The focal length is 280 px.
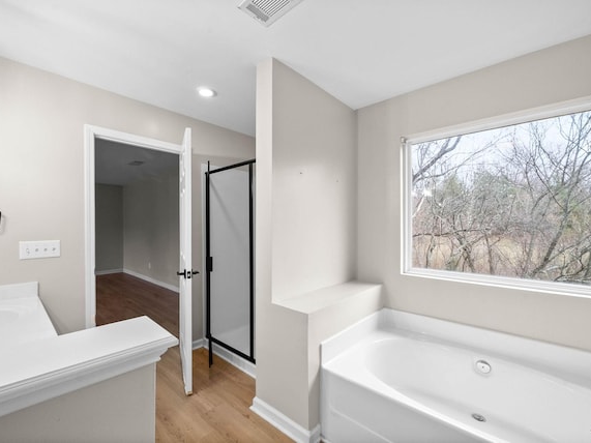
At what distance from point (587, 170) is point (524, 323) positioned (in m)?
1.03

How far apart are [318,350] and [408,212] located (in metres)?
1.38

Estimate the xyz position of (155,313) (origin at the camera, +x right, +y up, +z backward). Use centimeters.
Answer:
(-199, -130, -396)

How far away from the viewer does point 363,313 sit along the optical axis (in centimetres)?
220

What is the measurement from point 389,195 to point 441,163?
0.47 meters

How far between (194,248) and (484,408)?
2677 mm

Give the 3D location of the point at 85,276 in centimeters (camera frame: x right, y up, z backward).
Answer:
(-160, -42, -211)

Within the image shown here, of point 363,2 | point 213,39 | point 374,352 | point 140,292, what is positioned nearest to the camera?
point 363,2

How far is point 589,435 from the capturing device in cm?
146

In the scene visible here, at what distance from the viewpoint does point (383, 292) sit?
8.08ft

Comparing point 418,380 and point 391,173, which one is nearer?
point 418,380

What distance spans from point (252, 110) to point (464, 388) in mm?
2761

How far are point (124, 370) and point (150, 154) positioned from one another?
4092 mm

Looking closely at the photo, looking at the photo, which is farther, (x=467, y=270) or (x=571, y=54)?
(x=467, y=270)

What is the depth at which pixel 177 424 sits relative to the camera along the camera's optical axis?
5.97 feet

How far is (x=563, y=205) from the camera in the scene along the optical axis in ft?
5.93

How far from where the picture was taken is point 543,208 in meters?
1.87

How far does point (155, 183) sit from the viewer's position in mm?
5875

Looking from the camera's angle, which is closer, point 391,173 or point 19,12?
point 19,12

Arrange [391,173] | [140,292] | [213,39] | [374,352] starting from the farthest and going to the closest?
[140,292], [391,173], [374,352], [213,39]

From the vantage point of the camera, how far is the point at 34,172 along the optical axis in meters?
1.91

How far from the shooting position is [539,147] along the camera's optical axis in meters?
1.89

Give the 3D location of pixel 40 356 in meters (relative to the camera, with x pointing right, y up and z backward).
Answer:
(-0.64, -0.34, -0.70)
